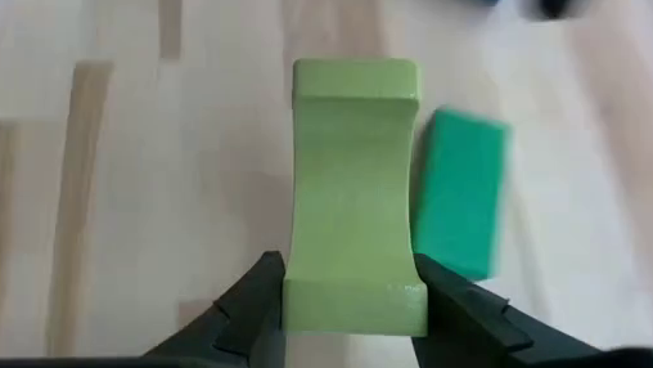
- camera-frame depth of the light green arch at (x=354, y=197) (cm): 9.7
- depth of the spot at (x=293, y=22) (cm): 18.8
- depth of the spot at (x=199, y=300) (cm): 14.3
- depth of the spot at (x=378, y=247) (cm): 9.1
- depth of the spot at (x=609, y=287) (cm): 16.1
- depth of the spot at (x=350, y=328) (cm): 8.4
